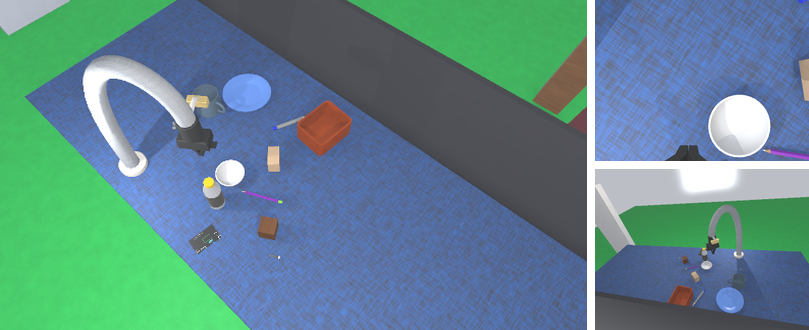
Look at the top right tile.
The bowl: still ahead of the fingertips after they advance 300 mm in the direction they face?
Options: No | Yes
No
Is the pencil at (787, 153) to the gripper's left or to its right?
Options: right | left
right
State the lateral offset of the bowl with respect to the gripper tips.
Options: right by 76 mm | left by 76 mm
right by 76 mm
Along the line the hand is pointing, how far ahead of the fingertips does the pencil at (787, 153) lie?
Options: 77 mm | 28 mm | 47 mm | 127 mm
127 mm
